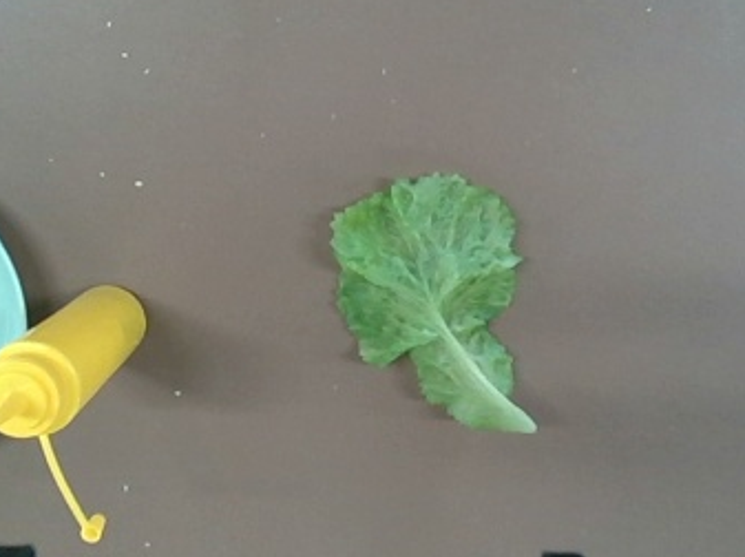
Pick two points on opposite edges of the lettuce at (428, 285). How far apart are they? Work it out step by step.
Physical span ≈ 13.9 cm
Edge pixels: (418, 181), (441, 405)
Span in pixels = √((441 − 418)² + (405 − 181)²) = 225 px
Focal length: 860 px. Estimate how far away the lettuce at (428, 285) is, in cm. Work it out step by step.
Distance from the camera = focal length × physical span / span in pixels = 860 × 13.9 / 225 = 53.1 cm
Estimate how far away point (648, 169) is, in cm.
52.0
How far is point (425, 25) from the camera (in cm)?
50.5
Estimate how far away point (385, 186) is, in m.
0.524
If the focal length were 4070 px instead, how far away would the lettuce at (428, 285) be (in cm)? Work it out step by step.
Distance from the camera = focal length × physical span / span in pixels = 4070 × 13.9 / 225 = 251.4 cm
